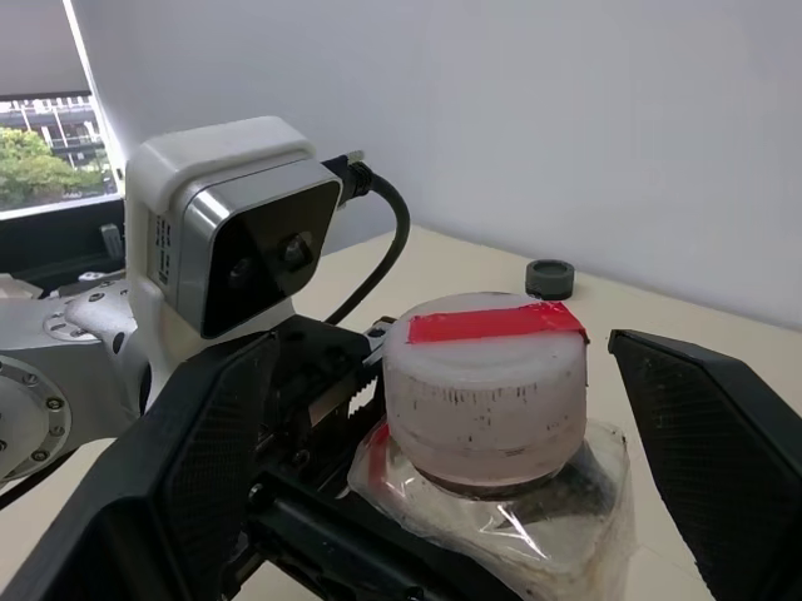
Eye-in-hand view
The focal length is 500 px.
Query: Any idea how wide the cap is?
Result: 3.7 cm
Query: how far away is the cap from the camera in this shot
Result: 8.2 cm
